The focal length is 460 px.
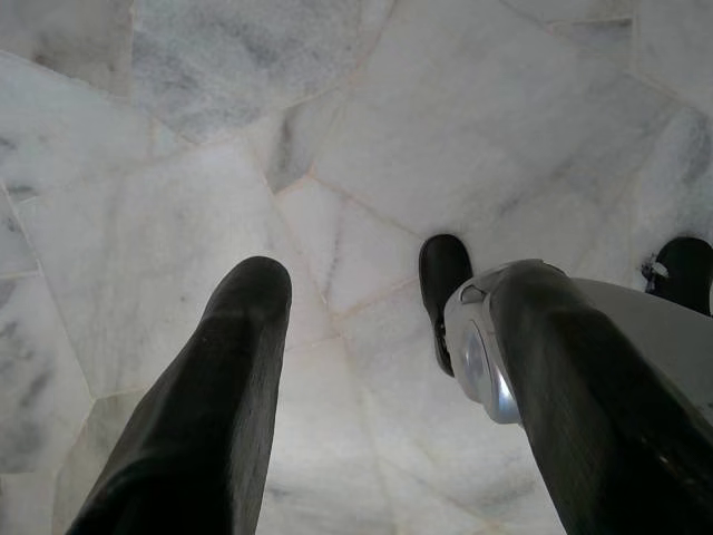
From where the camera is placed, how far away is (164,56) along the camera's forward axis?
2.031 feet

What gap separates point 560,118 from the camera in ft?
1.941

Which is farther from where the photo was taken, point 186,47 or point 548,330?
point 186,47

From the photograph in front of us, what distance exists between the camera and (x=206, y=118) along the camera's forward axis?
2.055 feet

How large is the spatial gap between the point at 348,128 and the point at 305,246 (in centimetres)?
17.1

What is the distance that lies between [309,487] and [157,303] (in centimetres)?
35.3

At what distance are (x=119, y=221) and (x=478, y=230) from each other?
1.675 ft

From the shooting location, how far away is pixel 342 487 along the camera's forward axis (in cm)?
66.9

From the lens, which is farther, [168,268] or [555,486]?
[168,268]

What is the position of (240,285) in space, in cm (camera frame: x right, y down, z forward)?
(-2.3, 0.4, 8.7)

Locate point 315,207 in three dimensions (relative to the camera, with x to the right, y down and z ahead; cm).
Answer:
(-6.1, -7.9, 63.1)

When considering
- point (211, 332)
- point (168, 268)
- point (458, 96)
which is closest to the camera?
point (211, 332)

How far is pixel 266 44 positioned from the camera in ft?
1.990

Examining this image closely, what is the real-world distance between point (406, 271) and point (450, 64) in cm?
28.1

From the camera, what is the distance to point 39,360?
683mm

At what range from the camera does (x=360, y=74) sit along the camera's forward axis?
1.978 ft

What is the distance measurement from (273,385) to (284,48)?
0.610 meters

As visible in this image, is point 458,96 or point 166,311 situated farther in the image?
point 166,311

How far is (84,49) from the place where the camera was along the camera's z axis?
0.627m

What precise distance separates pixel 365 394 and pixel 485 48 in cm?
49.6

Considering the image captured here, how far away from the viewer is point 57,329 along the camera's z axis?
2.222 ft

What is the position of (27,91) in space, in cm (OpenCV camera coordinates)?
(-47.3, -24.6, 64.2)

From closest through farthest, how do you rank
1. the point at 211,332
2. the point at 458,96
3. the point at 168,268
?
the point at 211,332 < the point at 458,96 < the point at 168,268
